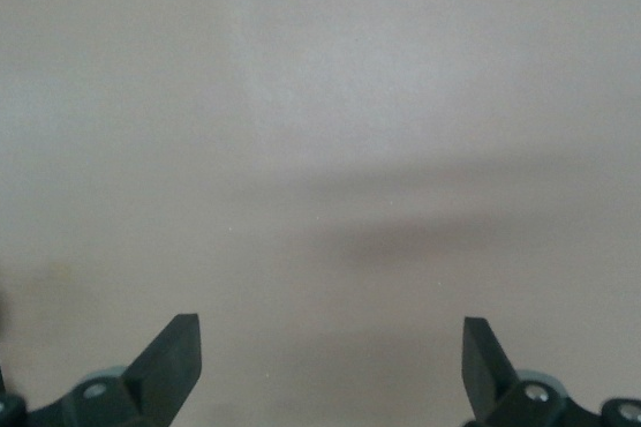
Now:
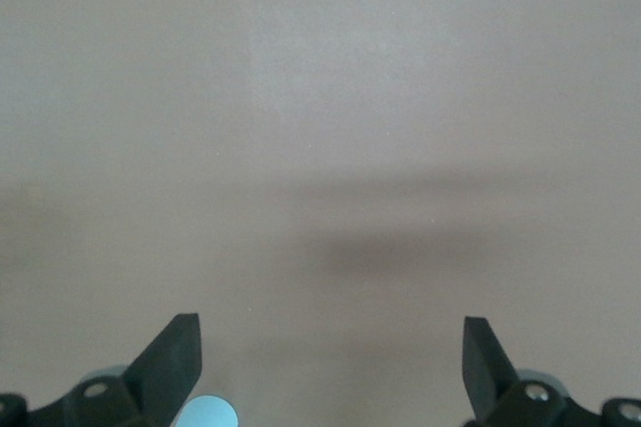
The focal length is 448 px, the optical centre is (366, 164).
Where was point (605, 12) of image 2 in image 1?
[598, 76]
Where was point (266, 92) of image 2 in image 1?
[275, 169]
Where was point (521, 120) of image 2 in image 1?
[521, 184]
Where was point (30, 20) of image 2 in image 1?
[53, 112]
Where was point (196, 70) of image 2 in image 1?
[208, 151]
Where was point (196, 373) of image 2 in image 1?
on the gripper
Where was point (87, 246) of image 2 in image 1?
[111, 319]
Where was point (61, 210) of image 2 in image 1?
[86, 287]
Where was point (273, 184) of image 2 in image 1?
[285, 254]
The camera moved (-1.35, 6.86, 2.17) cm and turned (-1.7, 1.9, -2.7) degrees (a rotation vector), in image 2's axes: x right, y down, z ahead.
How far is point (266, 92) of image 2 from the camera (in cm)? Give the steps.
In image 1: (275, 169)
Lens distortion: small
With the camera's turn undone = (275, 169) rotated by (1.7, -1.9, 2.7) degrees = (260, 151)
Parallax in y = 151 - 92 = 59 px
Pixels from centre = 151 - 164 = -13 px
Depth = (focal length * move down - pixels from centre * move ahead) / parallax = (448 * 6.86 - (-13) * 2.17) / 59 = (3073.28 - (-28.21)) / 59 = 3101.49 / 59 = 52.6 cm
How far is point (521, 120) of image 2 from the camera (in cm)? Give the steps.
In image 1: (521, 184)
Lens distortion: small
With the camera's turn undone = (521, 184) rotated by (1.7, -1.9, 2.7) degrees = (504, 177)
Parallax in y = 177 - 120 = 57 px
Pixels from centre = 177 - 164 = 13 px
Depth = (focal length * move down - pixels from centre * move ahead) / parallax = (448 * 6.86 - 13 * 2.17) / 57 = (3073.28 - 28.21) / 57 = 3045.07 / 57 = 53.4 cm
